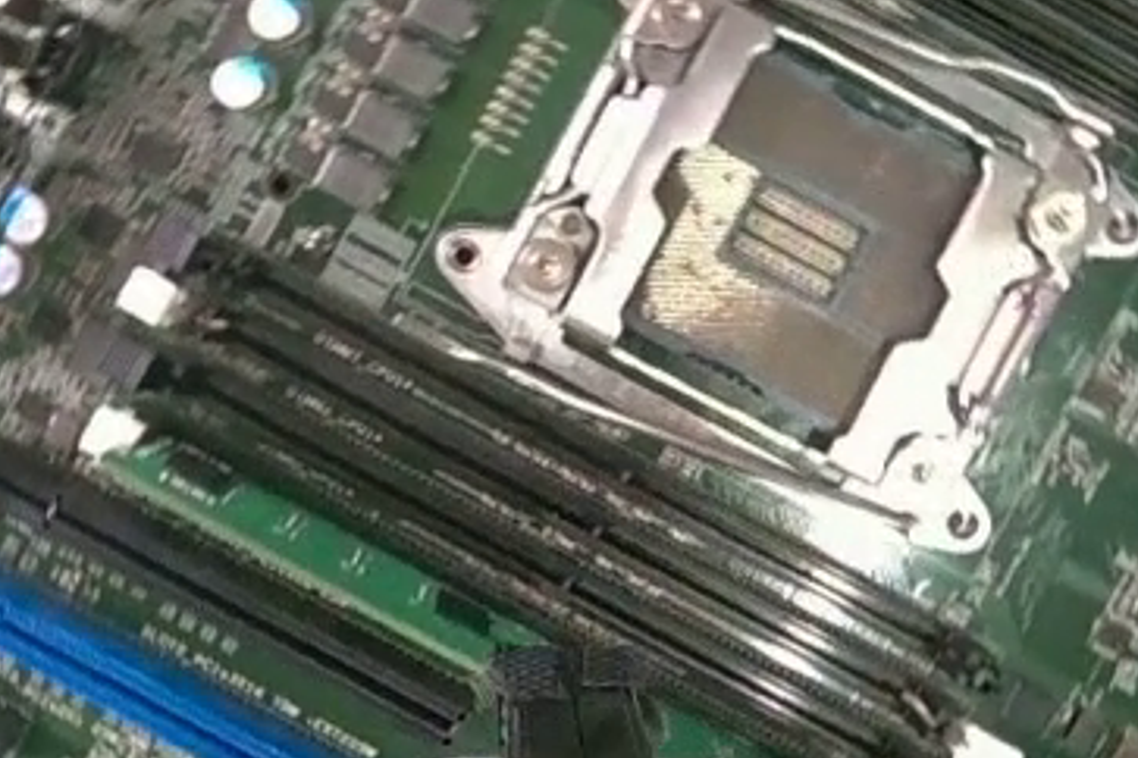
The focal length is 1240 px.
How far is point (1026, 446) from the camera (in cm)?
20.8
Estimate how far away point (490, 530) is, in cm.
20.4
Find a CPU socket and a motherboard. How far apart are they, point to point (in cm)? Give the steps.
CPU socket: at (804, 233), depth ≈ 20.6 cm
Motherboard: at (609, 139), depth ≈ 20.3 cm
Difference in the image plane ≈ 3.6 cm
Depth difference = 20.6 − 20.3 = 0.3 cm
Total distance = √(difference in the image plane² + depth difference²) = √(3.6² + 0.3²) = 3.6 cm
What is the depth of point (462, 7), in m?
0.201
